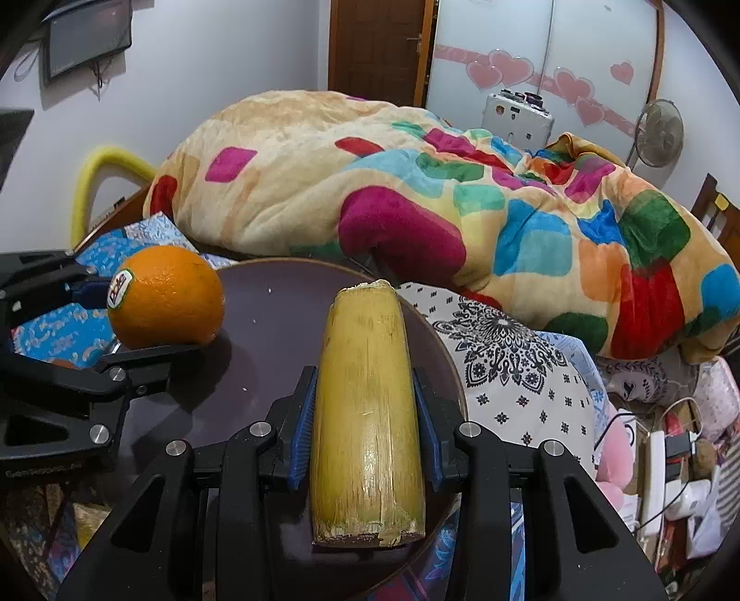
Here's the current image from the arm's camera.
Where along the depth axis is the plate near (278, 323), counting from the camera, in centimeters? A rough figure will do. 16 centimetres.
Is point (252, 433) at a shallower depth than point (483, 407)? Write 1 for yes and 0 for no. 1
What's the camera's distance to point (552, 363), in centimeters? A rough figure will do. 15 centimetres.
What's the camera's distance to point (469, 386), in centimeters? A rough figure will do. 15 centimetres.
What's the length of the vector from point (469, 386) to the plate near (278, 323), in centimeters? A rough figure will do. 12 centimetres.
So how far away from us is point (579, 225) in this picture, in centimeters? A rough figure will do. 36 centimetres.
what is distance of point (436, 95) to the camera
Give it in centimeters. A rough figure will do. 139 centimetres.
